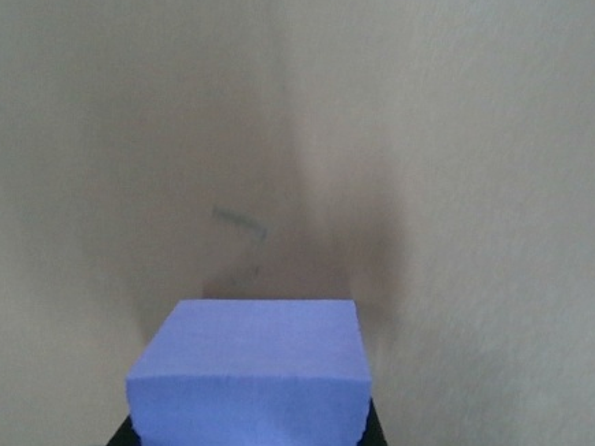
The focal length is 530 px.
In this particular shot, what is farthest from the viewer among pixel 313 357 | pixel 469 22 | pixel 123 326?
pixel 123 326

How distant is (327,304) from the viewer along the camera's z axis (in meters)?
0.17

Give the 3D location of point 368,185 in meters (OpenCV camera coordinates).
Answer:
(0.023, -0.012, 0.175)

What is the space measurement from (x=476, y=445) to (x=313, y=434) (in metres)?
0.09

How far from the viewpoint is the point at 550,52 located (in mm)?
163

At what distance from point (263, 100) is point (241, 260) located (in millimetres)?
54

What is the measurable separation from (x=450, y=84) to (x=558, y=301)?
0.08 m

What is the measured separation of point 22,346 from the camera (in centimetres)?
19.5

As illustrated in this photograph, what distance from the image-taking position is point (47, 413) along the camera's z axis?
0.20 m

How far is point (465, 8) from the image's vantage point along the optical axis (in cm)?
16.4

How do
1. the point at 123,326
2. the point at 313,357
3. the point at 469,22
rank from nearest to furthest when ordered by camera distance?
the point at 313,357 < the point at 469,22 < the point at 123,326

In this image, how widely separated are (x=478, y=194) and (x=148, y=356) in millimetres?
112

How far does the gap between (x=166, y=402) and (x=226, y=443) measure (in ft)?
0.06

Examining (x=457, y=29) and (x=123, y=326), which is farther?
(x=123, y=326)

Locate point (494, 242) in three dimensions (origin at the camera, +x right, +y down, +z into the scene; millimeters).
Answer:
(64, 7, 173)

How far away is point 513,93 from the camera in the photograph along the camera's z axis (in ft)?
0.55

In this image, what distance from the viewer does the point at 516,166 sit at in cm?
16.9

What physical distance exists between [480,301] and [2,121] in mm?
176

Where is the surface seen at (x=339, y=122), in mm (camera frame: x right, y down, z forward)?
(14, -32, 173)

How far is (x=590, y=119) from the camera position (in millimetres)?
165

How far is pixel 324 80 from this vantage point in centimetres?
17.2

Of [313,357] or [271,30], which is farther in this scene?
[271,30]

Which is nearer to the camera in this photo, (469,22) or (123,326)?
(469,22)
